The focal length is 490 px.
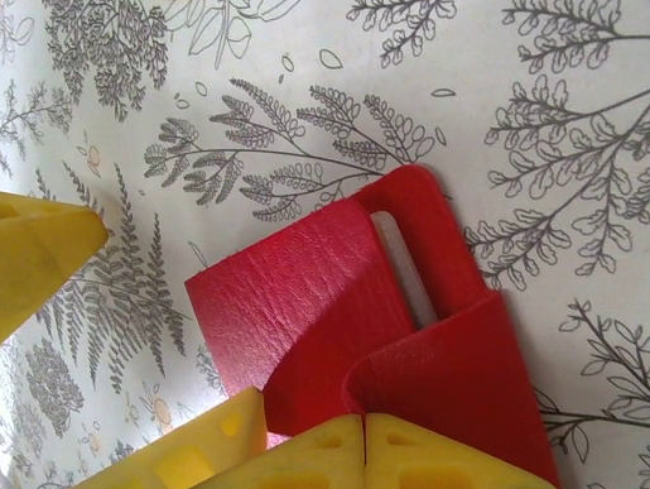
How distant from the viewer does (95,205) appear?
0.20 m

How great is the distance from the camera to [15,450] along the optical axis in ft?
1.13

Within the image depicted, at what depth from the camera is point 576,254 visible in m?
0.08

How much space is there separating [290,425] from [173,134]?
9.3 cm

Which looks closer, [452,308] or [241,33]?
[452,308]

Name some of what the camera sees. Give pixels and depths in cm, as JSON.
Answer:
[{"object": "pale strip", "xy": [404, 267], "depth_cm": 10.1}]

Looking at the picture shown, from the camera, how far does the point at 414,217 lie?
99mm

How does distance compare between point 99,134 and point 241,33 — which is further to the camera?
point 99,134

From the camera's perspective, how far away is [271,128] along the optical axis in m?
0.12

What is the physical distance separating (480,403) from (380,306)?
0.087ft

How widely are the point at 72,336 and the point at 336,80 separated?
0.19m

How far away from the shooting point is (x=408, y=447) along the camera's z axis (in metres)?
0.07

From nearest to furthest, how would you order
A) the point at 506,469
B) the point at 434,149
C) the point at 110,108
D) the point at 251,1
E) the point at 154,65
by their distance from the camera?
the point at 506,469 → the point at 434,149 → the point at 251,1 → the point at 154,65 → the point at 110,108

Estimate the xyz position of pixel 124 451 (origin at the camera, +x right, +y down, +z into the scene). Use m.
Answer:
(-0.090, 0.093, 0.224)

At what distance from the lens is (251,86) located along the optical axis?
127 millimetres

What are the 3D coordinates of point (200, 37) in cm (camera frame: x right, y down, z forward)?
(-3.4, -5.7, 13.8)

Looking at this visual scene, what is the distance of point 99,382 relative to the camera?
0.746 ft

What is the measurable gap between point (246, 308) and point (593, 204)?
0.267 ft
